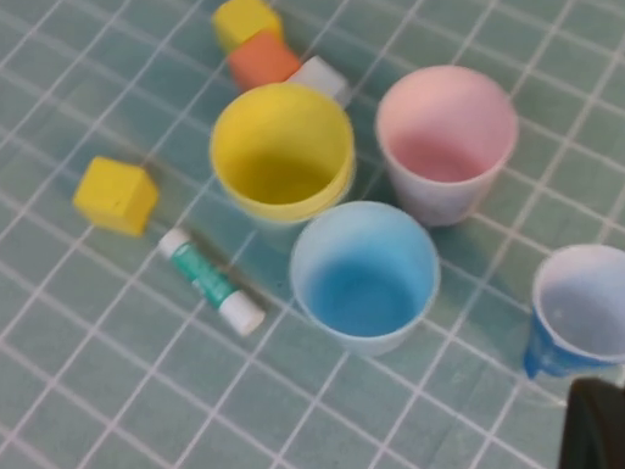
Input: Is it more than 0.8 m from the camera to the point at (235,267)?
Output: No
Input: depth from camera for the point at (378,405)
Output: 0.449 m
Input: How far is the point at (39,440) from where the picture was taken?
Output: 0.455 m
Input: Would you say the point at (177,63) or the point at (296,135) is farther from the camera?
Output: The point at (177,63)
